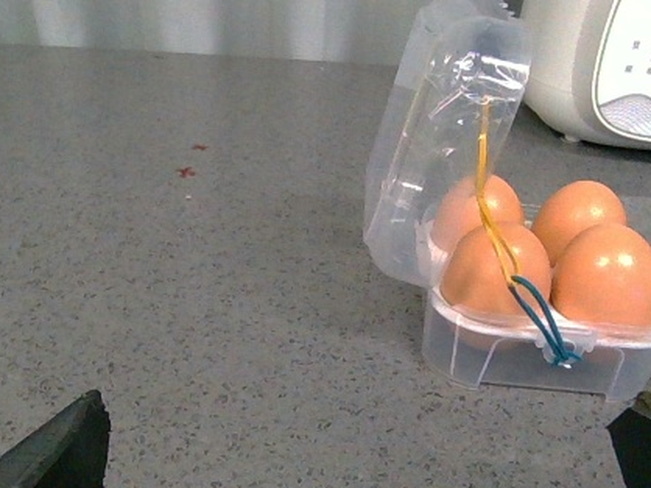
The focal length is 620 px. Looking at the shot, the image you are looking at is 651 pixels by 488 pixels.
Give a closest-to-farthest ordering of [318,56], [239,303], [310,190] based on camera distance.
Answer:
[239,303] → [310,190] → [318,56]

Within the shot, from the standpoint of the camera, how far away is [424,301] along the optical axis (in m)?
0.298

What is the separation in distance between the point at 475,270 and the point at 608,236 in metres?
0.054

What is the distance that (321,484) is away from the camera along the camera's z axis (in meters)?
0.202

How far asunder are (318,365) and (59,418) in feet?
0.569

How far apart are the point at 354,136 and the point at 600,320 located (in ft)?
1.000

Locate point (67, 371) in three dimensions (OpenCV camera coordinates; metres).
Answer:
(-0.103, 0.051, 0.241)

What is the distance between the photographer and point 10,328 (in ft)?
0.863

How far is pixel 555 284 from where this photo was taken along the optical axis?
247mm

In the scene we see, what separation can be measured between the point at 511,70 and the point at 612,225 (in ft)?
0.301

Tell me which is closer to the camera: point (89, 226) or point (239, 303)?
point (239, 303)

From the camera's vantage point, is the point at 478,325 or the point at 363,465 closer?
the point at 363,465

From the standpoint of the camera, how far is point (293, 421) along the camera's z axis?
22.7 cm

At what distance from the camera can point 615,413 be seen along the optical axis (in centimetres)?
24.4

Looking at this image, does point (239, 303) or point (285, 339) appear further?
point (239, 303)

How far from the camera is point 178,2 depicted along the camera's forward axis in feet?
2.302

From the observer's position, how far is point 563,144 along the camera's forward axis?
1.710ft

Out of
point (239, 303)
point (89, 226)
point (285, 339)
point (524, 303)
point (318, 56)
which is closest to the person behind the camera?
point (524, 303)

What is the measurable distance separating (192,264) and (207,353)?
73 mm

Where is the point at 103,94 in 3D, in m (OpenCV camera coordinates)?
(-0.202, -0.136, 0.568)

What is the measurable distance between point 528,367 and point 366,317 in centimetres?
7.7

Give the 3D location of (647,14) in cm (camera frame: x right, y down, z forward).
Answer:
(21.9, -15.5, 43.7)

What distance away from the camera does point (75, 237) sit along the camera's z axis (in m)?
0.335
